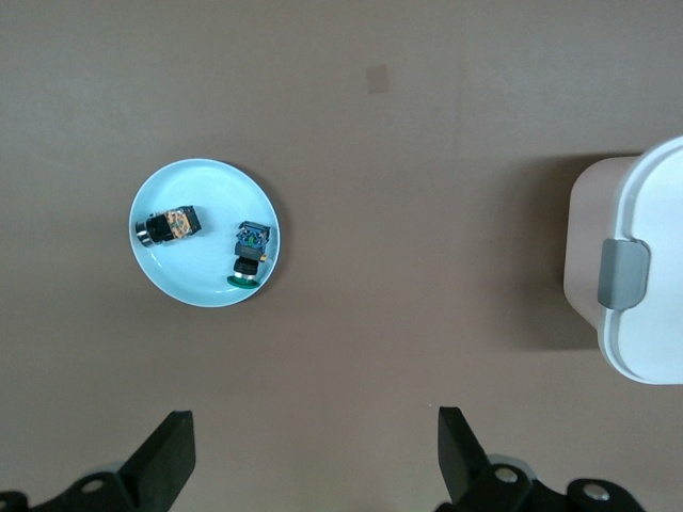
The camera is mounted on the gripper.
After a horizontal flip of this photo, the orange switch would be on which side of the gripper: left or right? right
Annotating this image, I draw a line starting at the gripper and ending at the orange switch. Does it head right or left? left
